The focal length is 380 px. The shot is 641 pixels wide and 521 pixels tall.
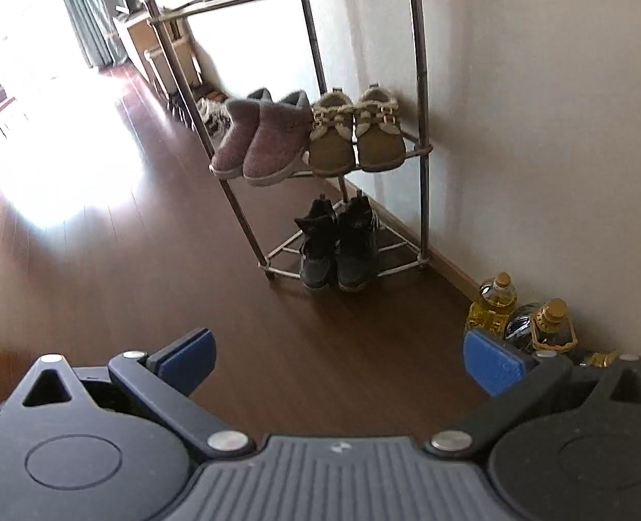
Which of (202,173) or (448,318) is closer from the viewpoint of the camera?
(448,318)

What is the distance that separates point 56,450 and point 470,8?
2.222ft

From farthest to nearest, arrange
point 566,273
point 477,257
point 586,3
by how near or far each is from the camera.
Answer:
point 477,257
point 566,273
point 586,3

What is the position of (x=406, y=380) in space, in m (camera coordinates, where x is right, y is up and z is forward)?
(0.218, -0.315, 0.930)

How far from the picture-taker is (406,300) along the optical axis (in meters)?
1.076

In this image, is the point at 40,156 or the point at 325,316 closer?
the point at 325,316

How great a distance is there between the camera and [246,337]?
110.4 centimetres

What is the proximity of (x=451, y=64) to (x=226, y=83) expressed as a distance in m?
1.667

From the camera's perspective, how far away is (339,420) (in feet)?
2.962

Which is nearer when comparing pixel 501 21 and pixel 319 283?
pixel 501 21

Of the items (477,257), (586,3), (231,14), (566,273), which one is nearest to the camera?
(586,3)

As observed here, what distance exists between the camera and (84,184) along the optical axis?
6.172 ft

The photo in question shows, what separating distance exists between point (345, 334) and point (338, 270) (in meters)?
0.183

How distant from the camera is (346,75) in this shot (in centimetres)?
91.3

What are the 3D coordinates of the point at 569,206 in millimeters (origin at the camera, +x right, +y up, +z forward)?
(428, 87, 546)

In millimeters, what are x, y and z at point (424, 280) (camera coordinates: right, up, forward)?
(308, -63, 1101)

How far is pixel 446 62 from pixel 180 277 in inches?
43.34

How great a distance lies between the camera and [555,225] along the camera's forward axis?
0.600 meters

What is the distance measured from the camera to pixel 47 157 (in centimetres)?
230.6

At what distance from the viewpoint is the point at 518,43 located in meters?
0.448

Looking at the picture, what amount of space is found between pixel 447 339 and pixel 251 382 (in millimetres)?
551

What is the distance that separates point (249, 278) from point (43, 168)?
2187mm

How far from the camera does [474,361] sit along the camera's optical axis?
112 millimetres
